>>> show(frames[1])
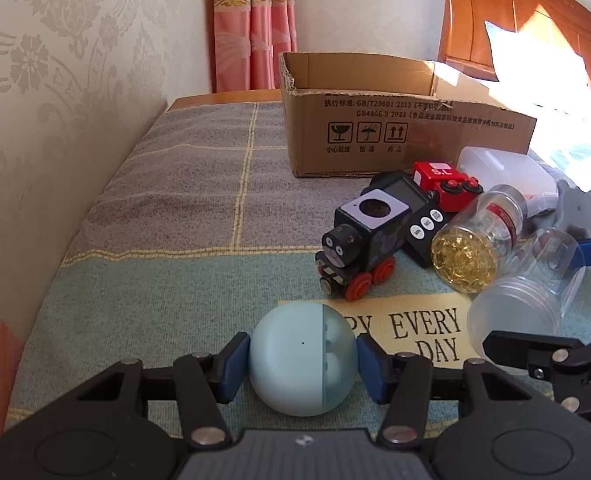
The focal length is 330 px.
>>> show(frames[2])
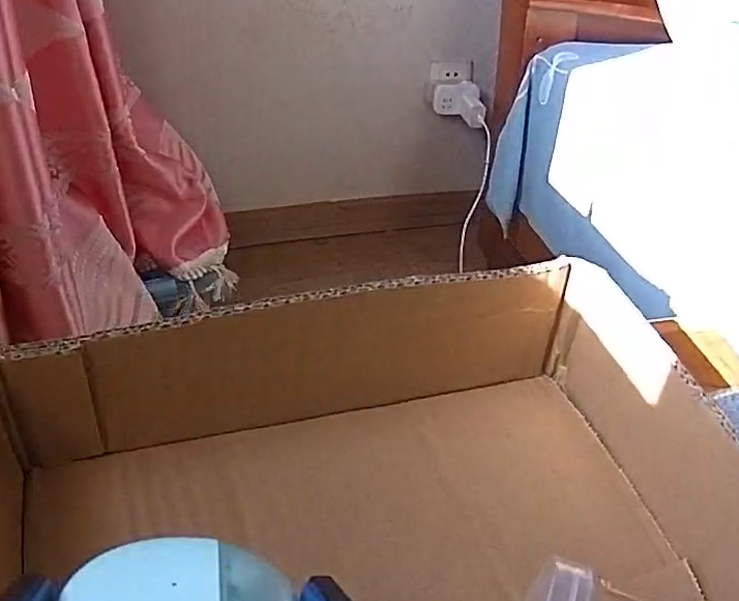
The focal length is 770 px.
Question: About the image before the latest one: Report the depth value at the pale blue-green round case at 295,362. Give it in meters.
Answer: 0.130 metres

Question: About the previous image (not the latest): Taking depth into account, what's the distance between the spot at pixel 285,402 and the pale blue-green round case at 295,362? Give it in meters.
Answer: 0.018 metres

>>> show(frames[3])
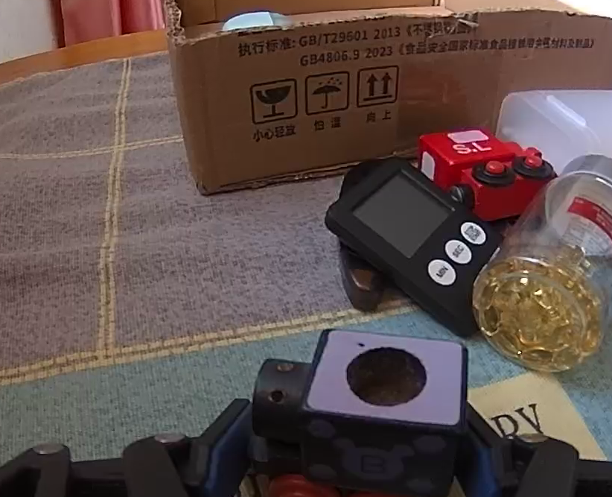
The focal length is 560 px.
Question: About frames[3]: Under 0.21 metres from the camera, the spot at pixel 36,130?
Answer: no

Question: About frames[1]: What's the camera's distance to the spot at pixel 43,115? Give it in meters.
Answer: 0.180 metres

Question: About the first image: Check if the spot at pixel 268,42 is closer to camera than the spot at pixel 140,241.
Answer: no

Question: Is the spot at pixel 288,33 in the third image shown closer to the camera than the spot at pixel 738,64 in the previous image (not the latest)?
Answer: yes

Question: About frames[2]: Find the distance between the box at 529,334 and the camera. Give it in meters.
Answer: 0.343 metres

